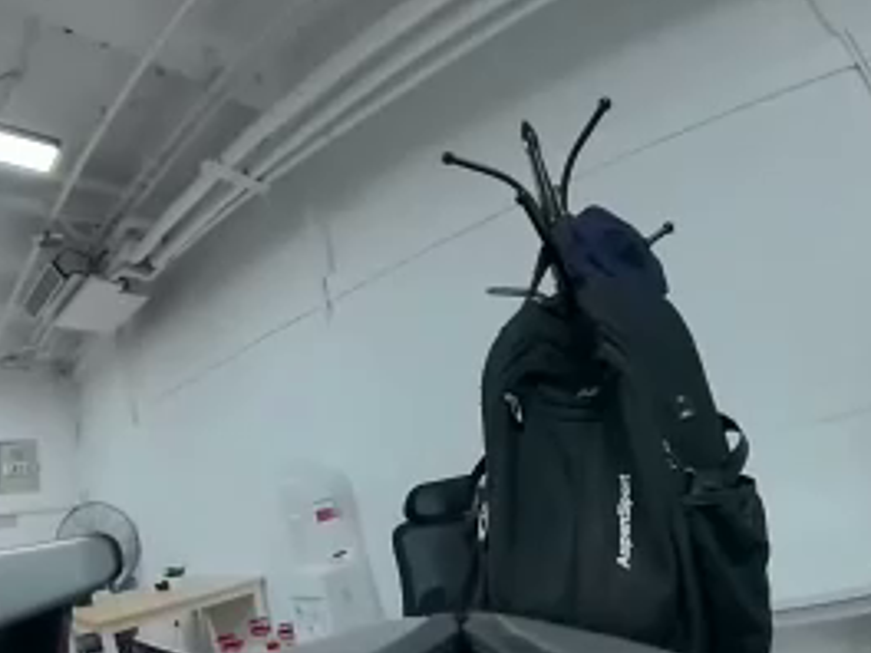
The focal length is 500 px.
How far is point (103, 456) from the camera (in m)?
4.15
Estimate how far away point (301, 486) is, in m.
2.21
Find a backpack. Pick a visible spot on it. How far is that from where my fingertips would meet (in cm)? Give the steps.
Where the fingertips would meet: pixel (441, 619), depth ≈ 10.7 cm
Backpack: pixel (621, 509), depth ≈ 49.7 cm
Forward = object depth - fingertip depth = 49.7 - 10.7 = 39.0 cm
Right of the fingertips ≈ 16.2 cm
Down from the fingertips ≈ 7.6 cm
Straight-line distance = √(forward² + right² + down²) = √(39.0² + 16.2² + 7.6²) = 42.9 cm
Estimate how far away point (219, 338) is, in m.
3.02
